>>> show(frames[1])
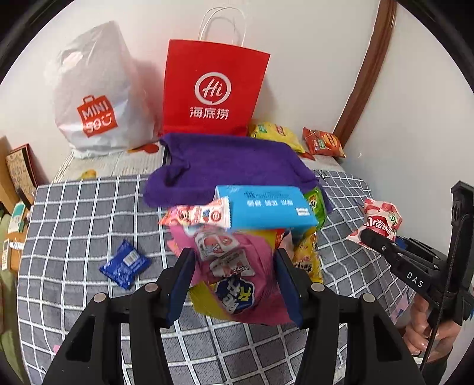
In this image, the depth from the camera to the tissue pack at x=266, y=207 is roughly 10.4 inches.
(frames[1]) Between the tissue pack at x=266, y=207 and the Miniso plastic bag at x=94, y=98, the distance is 15.8 inches.
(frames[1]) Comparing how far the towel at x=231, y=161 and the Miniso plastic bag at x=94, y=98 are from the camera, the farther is the towel.
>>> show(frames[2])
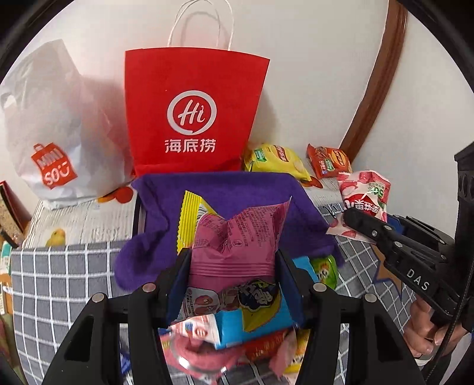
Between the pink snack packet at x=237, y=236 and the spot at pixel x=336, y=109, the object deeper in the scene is the spot at pixel x=336, y=109.
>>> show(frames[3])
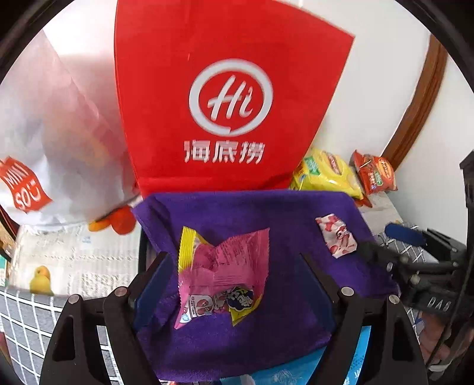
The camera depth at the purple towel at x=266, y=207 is 10.1 inches.
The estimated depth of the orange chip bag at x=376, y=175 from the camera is 14.3 inches.
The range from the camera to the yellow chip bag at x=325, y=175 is 11.8 inches.
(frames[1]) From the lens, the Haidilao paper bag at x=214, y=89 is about 14.1 inches away.
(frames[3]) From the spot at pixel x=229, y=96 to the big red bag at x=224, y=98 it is 0.2 inches.
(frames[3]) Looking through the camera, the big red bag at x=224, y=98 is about 6.1 inches away.
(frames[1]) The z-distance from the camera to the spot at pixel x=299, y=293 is 2.8 inches.
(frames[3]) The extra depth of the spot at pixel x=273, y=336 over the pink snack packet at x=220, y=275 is 0.8 inches.
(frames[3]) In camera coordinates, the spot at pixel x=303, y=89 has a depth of 6.0 inches.
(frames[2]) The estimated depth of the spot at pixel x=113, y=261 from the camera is 8.8 inches.
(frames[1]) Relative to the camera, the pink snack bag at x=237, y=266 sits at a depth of 4.2 inches.
